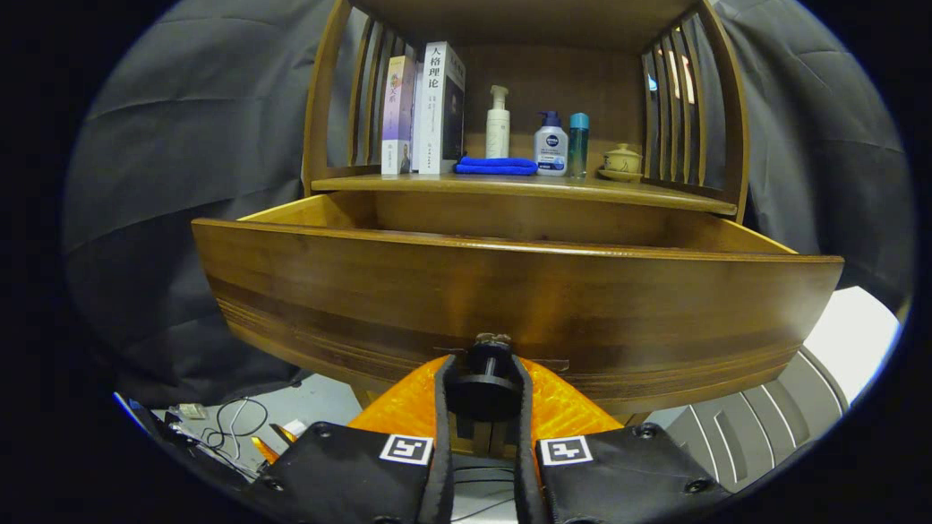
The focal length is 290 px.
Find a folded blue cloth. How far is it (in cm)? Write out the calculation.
Location: (495, 168)
Endpoints: (454, 165), (537, 167)
Size in the image = sqrt((537 - 454)^2 + (167 - 165)^2) = 83 px
Physical size ≈ 13.8 cm
Depth = focal length * physical size / size in the image = 290 * 13.8 / 83 = 48.2 cm
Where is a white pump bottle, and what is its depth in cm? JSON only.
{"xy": [498, 123], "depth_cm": 49.3}
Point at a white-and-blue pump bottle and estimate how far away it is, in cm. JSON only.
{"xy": [550, 146], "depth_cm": 49.0}
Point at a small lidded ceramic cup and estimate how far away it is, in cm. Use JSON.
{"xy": [623, 160], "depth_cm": 48.9}
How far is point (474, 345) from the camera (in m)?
0.153
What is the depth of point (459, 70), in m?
0.469
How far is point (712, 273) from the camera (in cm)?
12.7
